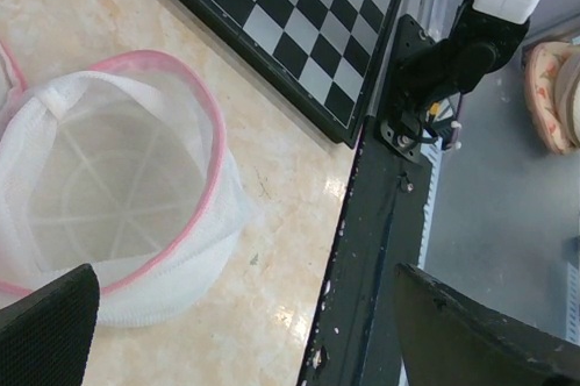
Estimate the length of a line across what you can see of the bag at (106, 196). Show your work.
Real size ≈ 16.4 cm
Endpoints: (4, 129), (221, 272)
Size in the image = √((221 - 4)² + (272 - 129)²) = 260 px
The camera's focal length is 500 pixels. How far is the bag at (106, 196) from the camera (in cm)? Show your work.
Depth = focal length · real size / size in the image = 500 · 16.4 / 260 = 31.5 cm
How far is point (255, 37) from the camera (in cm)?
44.5
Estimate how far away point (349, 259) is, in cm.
49.0
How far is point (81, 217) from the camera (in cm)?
34.1
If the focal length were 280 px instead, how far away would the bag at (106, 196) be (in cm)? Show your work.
Depth = focal length · real size / size in the image = 280 · 16.4 / 260 = 17.7 cm
